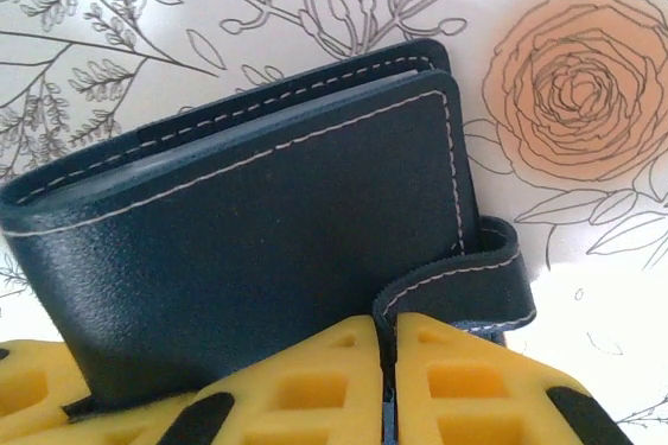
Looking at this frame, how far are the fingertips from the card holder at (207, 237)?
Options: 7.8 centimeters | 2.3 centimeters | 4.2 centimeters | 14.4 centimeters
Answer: 4.2 centimeters
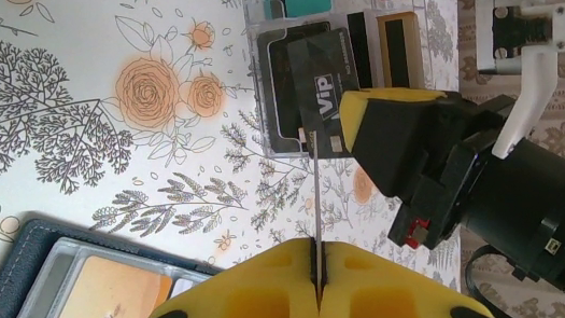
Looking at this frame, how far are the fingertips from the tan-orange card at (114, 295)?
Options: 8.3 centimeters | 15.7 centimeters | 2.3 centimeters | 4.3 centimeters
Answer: 15.7 centimeters
